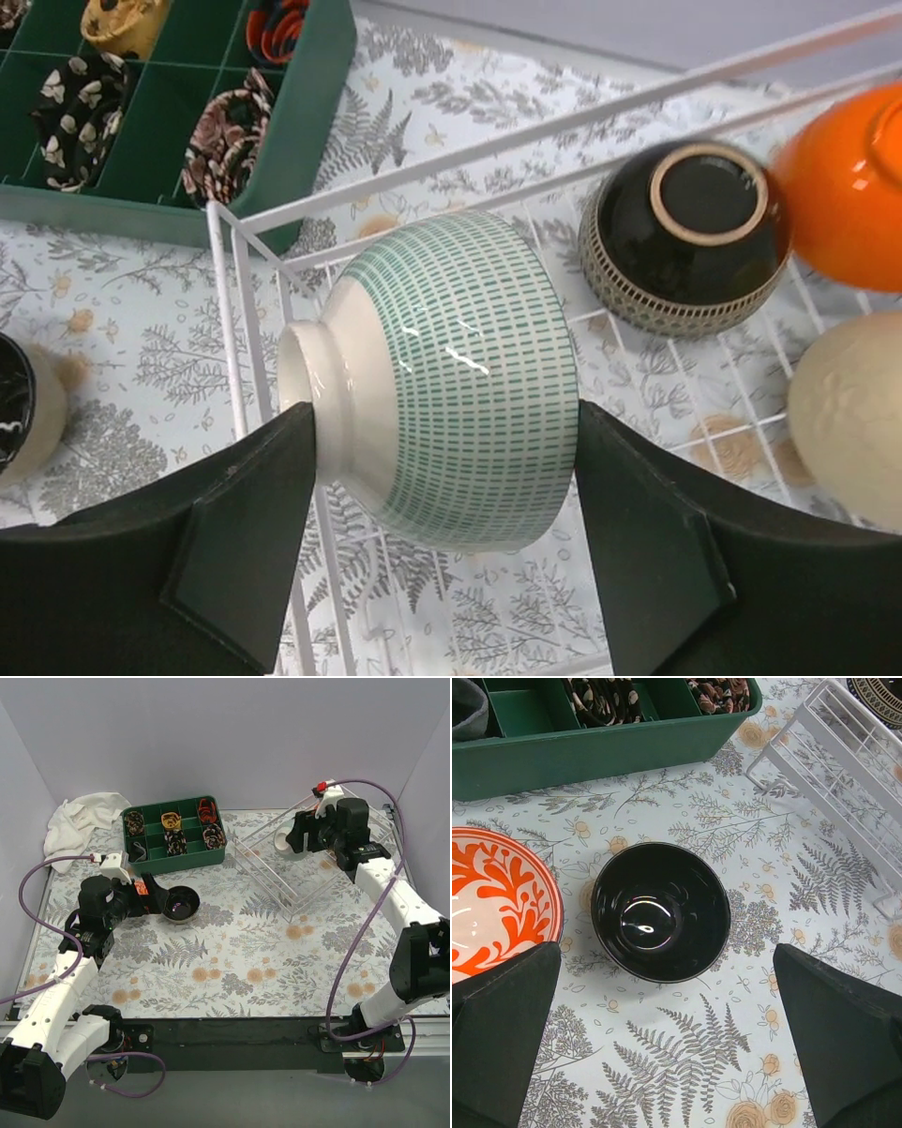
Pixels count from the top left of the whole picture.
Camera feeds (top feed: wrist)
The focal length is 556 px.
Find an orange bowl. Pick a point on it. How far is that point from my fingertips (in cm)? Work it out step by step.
Where the fingertips would meet: at (445, 416), depth ≈ 14.9 cm
Orange bowl: at (846, 183), depth ≈ 26.9 cm
Ahead = object depth − fingertip depth = 26.9 − 14.9 = 12.0 cm
Right of the fingertips ≈ 19.6 cm
Down from the fingertips ≈ -9.8 cm
Total distance = √(ahead² + right² + down²) = √(12.0² + 19.6² + (-9.8)²) = 25.0 cm
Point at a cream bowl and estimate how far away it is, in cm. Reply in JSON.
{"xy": [850, 416], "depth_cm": 23.1}
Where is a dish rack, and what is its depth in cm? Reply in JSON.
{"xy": [229, 323], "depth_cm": 24.0}
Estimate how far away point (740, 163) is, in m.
0.26
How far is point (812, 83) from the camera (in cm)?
37.8
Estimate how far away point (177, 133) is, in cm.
41.5
